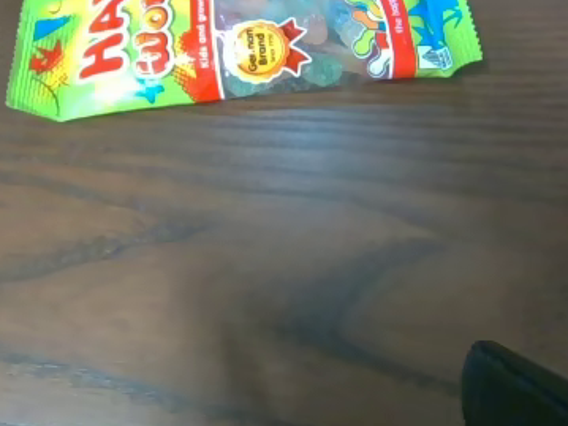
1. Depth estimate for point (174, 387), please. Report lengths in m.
Its depth is about 0.170 metres.
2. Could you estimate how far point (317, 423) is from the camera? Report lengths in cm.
Depth: 16.6 centimetres.
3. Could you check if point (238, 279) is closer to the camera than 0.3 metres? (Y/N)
Y
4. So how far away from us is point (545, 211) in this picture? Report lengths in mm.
It's roughly 193 millimetres from the lens.
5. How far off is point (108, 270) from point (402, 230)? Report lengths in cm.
Somewhere around 10.7 centimetres.
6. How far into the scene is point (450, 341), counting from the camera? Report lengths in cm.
Estimated at 17.6 centimetres.
